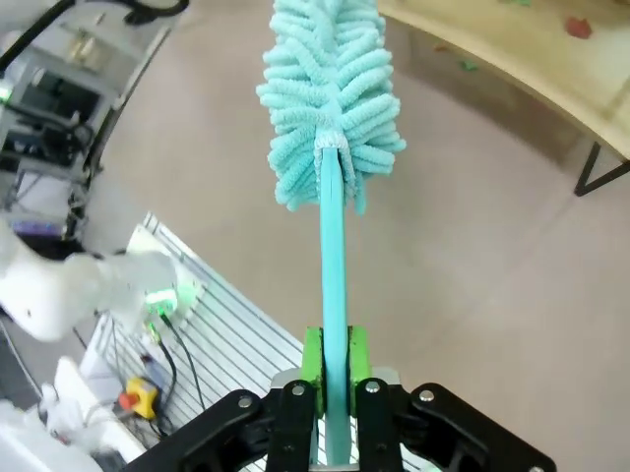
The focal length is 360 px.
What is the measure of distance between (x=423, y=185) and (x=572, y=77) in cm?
24.6

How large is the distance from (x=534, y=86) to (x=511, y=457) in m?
0.328

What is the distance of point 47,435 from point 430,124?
104.7cm

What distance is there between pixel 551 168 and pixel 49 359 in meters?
2.853

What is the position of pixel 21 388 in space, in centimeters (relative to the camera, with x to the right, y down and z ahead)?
(-228.1, 113.6, 191.7)

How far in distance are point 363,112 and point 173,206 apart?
1.747ft

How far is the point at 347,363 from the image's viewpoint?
12.6cm

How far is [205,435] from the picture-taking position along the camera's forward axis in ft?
0.283

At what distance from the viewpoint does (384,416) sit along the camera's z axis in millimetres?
91

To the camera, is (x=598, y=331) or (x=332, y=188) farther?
(x=598, y=331)

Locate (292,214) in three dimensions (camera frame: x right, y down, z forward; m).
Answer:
(-0.030, -0.042, 0.518)

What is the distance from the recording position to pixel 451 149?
0.447 metres

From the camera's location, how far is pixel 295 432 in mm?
86

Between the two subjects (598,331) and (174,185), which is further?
(174,185)

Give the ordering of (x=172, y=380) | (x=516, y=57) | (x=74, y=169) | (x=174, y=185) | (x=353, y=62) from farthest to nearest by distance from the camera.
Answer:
(x=74, y=169), (x=172, y=380), (x=174, y=185), (x=516, y=57), (x=353, y=62)

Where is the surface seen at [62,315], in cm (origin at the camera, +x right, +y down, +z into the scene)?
(-38.7, 11.0, 44.4)

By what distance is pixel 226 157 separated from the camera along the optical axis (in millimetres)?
559

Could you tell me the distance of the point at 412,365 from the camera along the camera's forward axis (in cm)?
45.6

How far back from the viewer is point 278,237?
52.5 cm

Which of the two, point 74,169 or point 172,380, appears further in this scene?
point 74,169

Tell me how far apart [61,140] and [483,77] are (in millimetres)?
2153

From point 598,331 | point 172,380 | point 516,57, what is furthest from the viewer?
point 172,380

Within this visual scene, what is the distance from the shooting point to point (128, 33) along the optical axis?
1.902 meters
